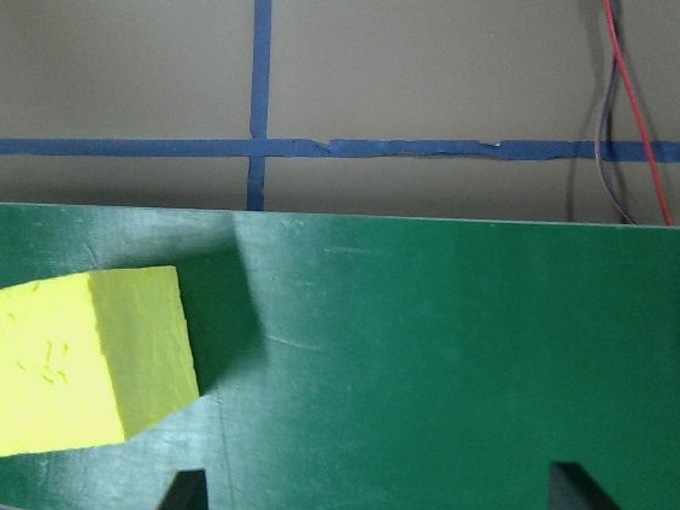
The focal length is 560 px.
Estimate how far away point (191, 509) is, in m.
0.129
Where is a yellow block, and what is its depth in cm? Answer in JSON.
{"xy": [77, 359], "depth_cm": 19.9}
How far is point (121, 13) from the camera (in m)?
0.328
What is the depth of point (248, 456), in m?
0.245
